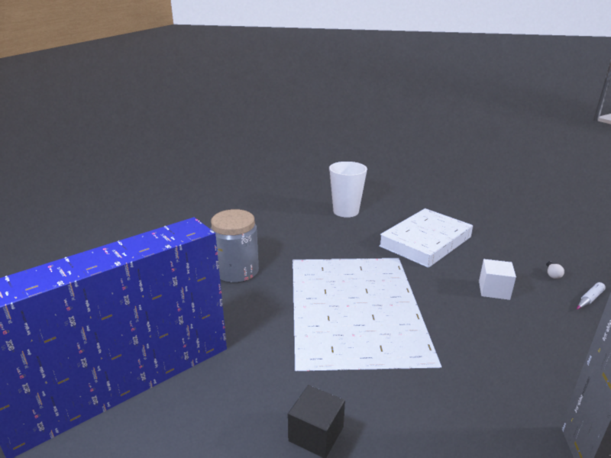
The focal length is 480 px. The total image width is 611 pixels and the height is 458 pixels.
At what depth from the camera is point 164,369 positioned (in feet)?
2.137

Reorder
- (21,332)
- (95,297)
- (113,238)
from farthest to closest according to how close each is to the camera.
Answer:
1. (113,238)
2. (95,297)
3. (21,332)

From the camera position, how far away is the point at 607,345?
49.9 cm

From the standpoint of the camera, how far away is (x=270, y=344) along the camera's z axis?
72.6 cm

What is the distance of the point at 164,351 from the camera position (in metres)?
0.640

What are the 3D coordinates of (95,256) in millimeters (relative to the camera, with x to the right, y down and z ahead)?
(-249, 33, 566)

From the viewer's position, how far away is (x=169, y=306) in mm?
617

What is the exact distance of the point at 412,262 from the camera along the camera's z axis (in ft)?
3.065

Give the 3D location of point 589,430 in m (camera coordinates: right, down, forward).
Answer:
(0.312, 0.222, 0.526)

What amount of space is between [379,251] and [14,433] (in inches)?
26.36

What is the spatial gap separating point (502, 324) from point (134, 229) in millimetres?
763

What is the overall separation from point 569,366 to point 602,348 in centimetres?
20.4

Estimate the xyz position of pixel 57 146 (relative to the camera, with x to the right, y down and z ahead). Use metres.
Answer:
(-0.803, -0.268, 1.546)

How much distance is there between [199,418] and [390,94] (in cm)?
191.7

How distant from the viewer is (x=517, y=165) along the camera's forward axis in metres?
1.409

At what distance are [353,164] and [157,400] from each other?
26.97 inches

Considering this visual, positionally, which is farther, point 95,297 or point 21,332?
point 95,297

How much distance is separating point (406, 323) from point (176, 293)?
371 millimetres

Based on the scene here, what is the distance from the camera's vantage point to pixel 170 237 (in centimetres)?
60.9

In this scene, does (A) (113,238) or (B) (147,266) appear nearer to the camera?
(B) (147,266)

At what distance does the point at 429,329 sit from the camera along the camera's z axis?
75.8 cm

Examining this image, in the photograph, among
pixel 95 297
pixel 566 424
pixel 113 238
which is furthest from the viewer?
pixel 113 238
